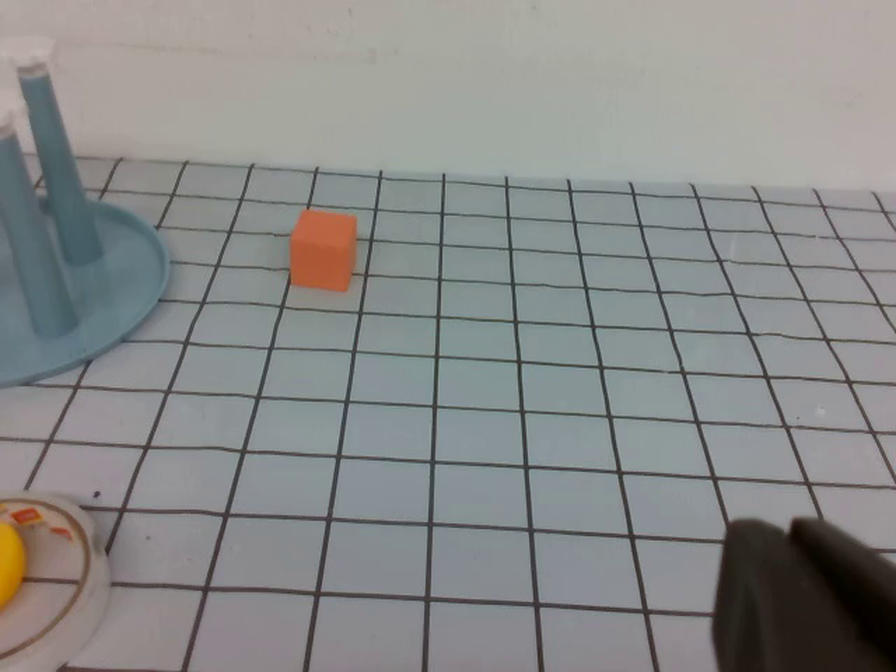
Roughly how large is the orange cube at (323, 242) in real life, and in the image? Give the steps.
True size ≈ 5.0 cm
Endpoints: (318, 288), (327, 211)
Size in pixels = √((327 − 318)² + (288 − 211)²) = 78 px
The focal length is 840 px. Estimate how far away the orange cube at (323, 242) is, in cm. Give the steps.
Distance from the camera = focal length × true size / size in pixels = 840 × 5.0 / 78 = 53.8 cm
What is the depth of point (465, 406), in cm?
47.8
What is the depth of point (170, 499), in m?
0.413
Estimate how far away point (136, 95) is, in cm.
62.6
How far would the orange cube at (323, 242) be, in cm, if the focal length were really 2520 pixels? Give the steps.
Distance from the camera = focal length × true size / size in pixels = 2520 × 5.0 / 78 = 161.5 cm
